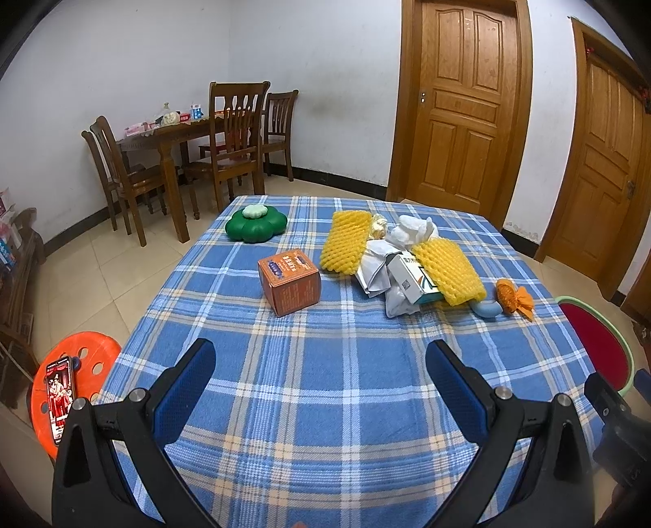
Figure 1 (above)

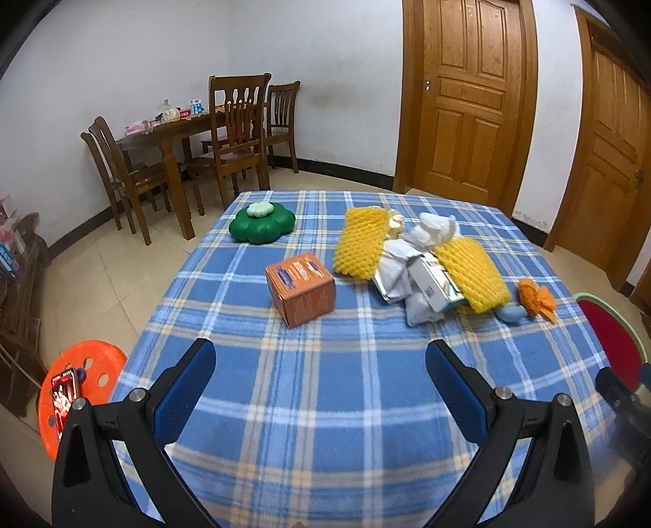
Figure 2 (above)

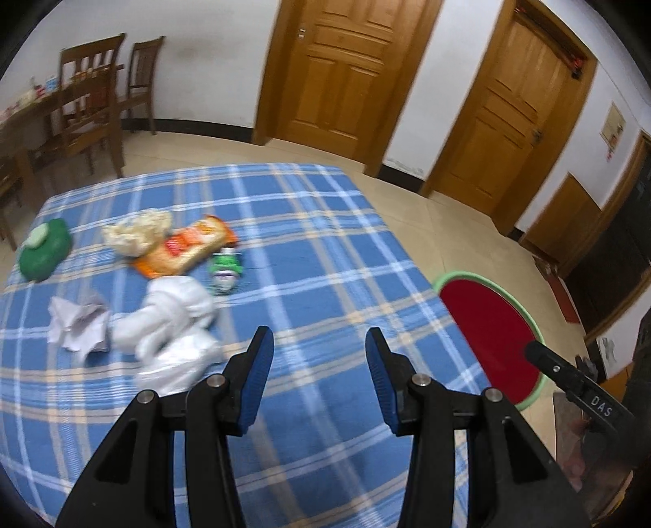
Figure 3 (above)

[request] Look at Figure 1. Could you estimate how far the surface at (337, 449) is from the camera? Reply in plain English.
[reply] Depth: 144 millimetres.
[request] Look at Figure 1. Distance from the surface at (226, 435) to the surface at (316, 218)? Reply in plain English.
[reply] I get 358 millimetres.
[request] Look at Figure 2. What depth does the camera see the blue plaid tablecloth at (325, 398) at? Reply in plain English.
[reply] I'd estimate 172 millimetres.
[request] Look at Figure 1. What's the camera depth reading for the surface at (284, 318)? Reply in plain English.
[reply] I'd say 245 millimetres.
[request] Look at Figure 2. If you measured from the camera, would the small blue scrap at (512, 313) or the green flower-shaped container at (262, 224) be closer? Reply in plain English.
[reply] The small blue scrap is nearer the lens.
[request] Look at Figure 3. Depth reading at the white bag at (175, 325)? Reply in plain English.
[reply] It's roughly 151 millimetres from the lens.
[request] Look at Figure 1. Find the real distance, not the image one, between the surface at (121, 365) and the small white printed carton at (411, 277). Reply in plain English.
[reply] They're about 298 millimetres apart.
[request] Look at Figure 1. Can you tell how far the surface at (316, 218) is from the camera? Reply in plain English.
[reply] It's 428 millimetres away.
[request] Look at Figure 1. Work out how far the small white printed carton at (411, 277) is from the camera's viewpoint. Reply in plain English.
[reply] Around 224 millimetres.
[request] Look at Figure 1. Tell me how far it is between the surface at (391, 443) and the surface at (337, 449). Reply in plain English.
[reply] Somewhere around 40 millimetres.
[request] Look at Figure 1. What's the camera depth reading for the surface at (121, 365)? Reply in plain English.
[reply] Around 173 millimetres.
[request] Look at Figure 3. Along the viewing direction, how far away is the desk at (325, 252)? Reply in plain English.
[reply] 278 millimetres or so.
